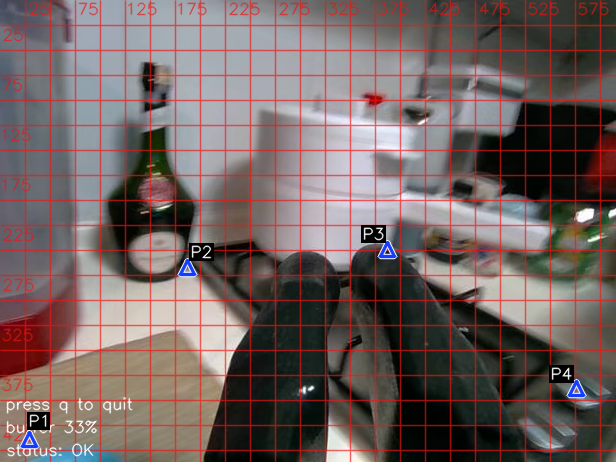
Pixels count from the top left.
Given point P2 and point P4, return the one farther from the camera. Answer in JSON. {"result": "point P2"}
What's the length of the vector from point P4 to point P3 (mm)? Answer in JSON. {"result_mm": 351}
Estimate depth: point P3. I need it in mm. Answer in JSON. {"result_mm": 95}
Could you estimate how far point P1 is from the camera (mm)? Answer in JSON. {"result_mm": 255}
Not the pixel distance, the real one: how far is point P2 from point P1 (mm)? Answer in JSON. {"result_mm": 278}
